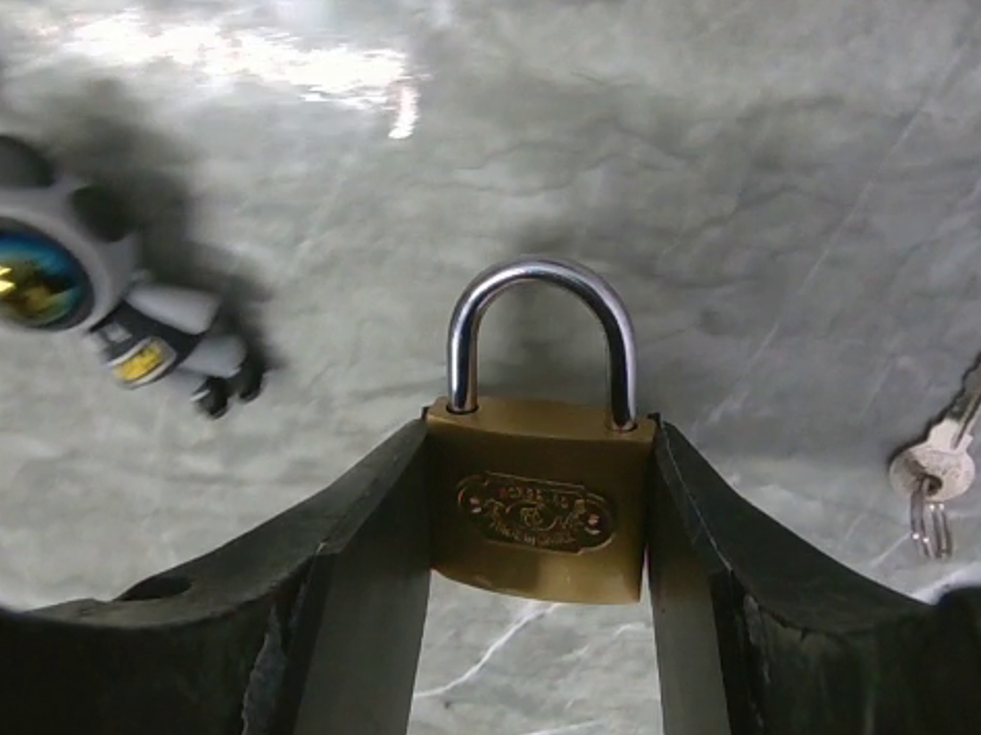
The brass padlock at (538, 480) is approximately 3.8cm in width.
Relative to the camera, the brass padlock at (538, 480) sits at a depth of 13.3cm.
